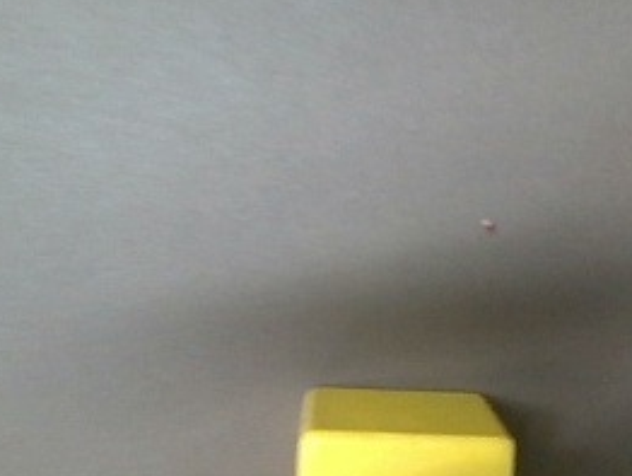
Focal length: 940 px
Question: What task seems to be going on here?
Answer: No clear task can be made out from this photo alone.

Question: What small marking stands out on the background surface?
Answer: There is a tiny pinkish speck on it.

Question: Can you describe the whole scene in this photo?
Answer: A yellow block-like object with slightly rounded edges is partly visible at the bottom, cut off by the edge of the photo. Behind it is a mostly plain grey surface with a soft, dark band of shadow across it. A tiny pinkish speck sits on the surface toward the right.

Question: I'm checking: the spot at (582, 271) further than 0.1 meters from the camera? (Y/N)
Answer: Y.

Question: How far off is the yellow cube @ (404, 467) from the spot at (553, 385)?
Answer: 0.064 meters.

Question: How far is the spot at (471, 151) away from the spot at (331, 380)?
Answer: 0.074 meters.

Question: Can you tell me which is farther away, the yellow cube @ (404, 467) or the spot at (476, 49)?
Answer: The spot at (476, 49).

